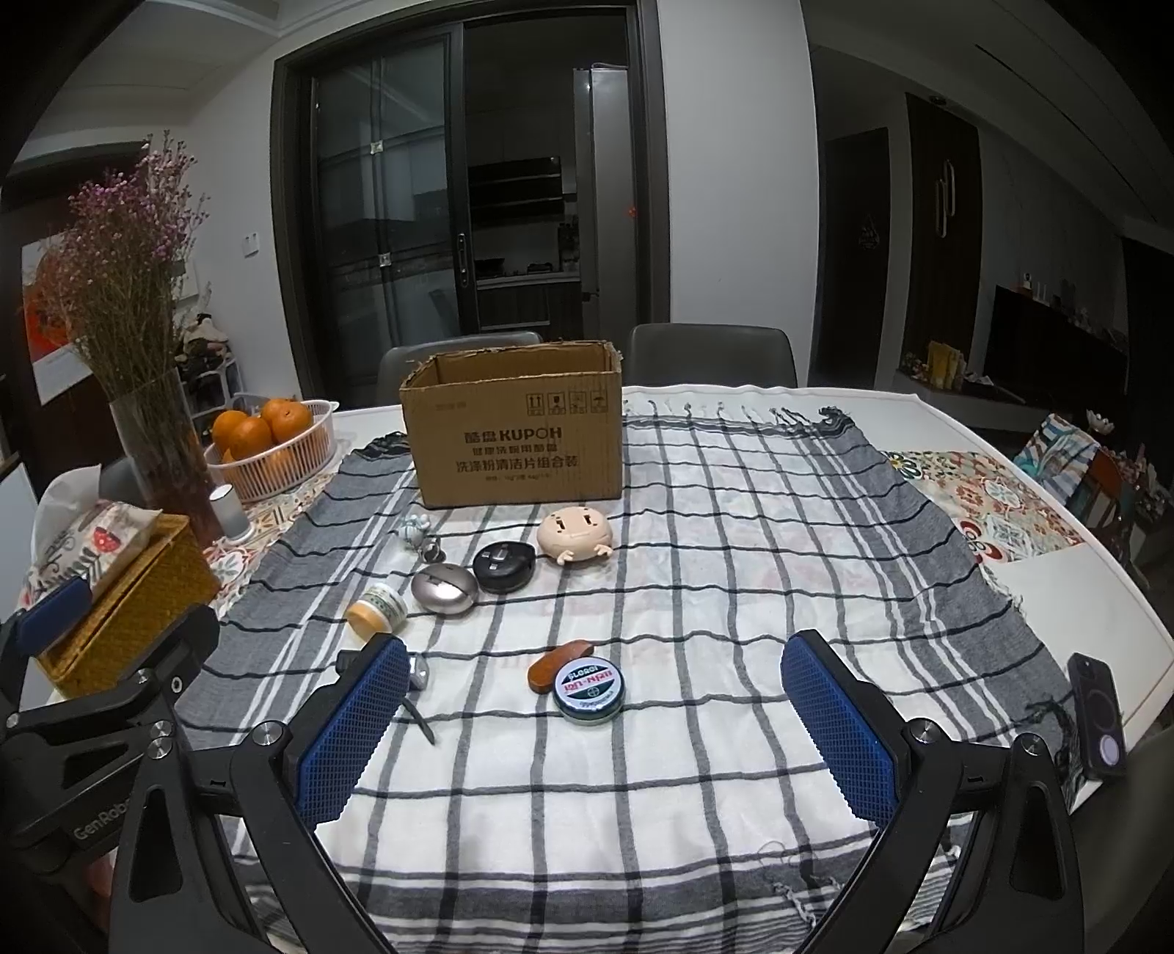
**Question:** Held at the same distance in front of a wrist camera, which would block more of the view, the small round tin @ [588, 687] or the cardboard box @ [503, 425]?
**Answer:** The cardboard box

**Question:** Would it be a mistake to say the cardboard box @ [503, 425] is smaller than the small round tin @ [588, 687]?
**Answer:** Yes

